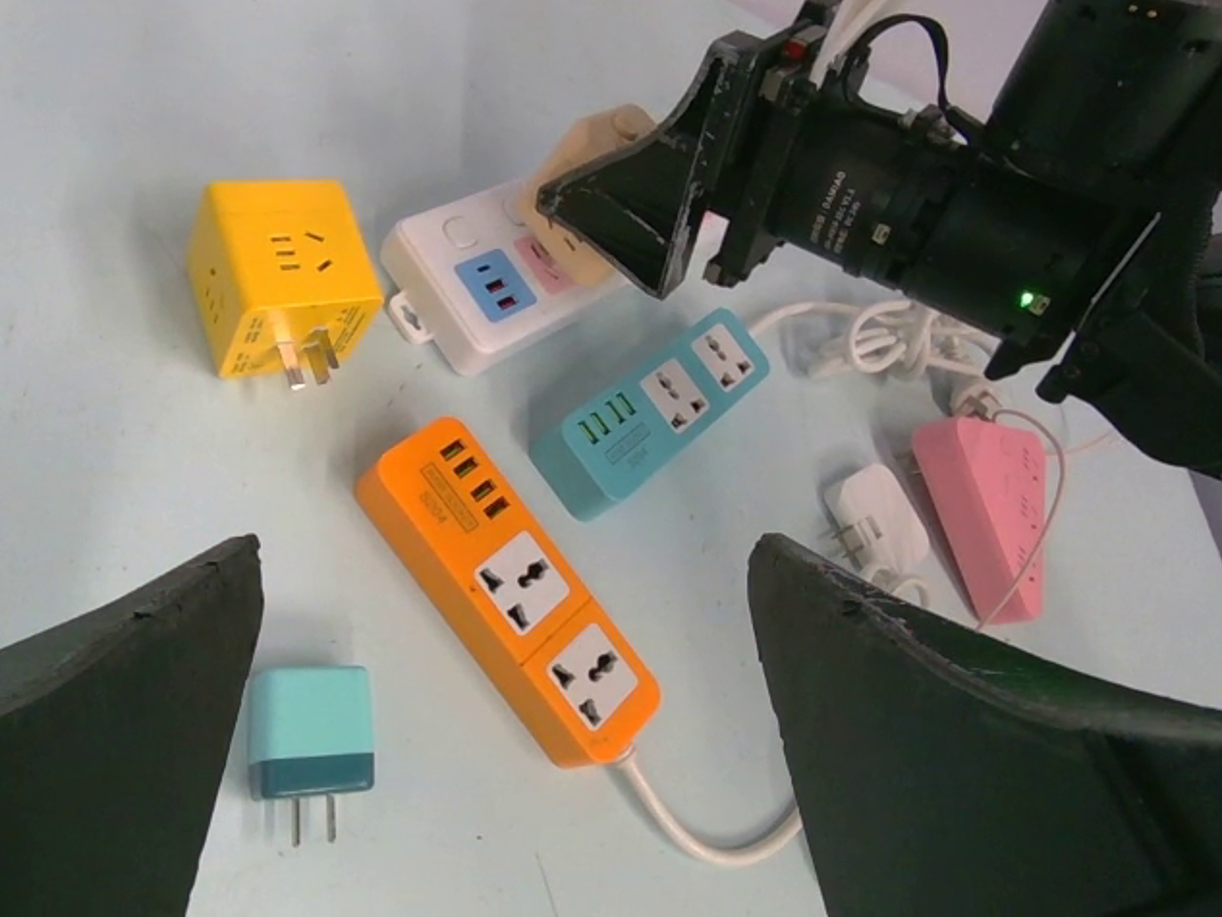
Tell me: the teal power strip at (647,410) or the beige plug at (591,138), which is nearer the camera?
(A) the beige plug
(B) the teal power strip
A
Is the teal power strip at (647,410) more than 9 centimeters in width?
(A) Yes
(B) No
B
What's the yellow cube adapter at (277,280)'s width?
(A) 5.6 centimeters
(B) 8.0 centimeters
B
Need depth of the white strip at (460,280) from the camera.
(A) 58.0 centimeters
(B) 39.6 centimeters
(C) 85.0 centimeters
B
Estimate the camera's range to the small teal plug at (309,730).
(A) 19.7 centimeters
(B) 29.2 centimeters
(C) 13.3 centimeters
B
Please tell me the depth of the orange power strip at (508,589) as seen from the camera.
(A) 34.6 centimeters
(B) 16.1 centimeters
A
